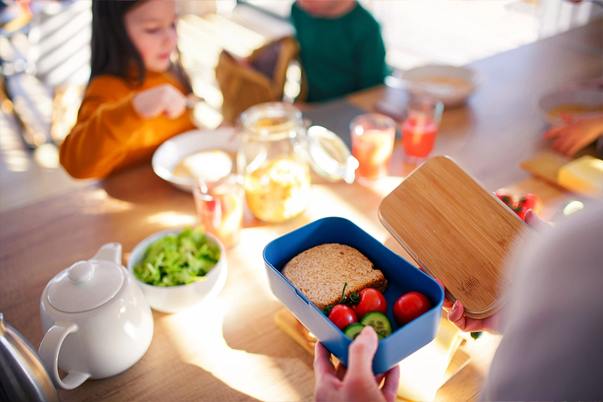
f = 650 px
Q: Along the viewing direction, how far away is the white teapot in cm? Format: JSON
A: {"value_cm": 63.8}
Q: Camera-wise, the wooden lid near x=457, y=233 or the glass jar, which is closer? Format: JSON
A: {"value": "wooden lid"}
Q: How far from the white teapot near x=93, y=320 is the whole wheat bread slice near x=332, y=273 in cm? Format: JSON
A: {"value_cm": 23.9}
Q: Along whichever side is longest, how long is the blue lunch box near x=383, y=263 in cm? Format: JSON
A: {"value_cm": 18.2}
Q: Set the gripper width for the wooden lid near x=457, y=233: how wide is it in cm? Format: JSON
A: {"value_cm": 10.5}
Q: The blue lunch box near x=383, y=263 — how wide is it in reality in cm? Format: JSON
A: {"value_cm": 11.2}
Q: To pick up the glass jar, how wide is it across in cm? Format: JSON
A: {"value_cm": 9.1}
